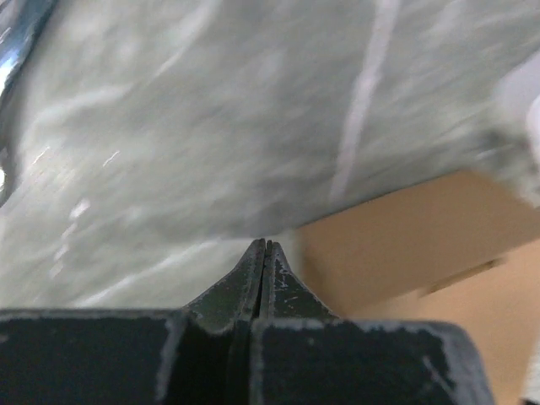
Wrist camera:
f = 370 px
In this picture, how far from the camera is pixel <501, 389>?
=> 17.1 cm.
If I'm looking through this camera, how far away is the box near <432, 236>?
=> 13.6 cm.
Is pixel <291, 257> more in the foreground than pixel <184, 45>? (yes/no)
=> No.
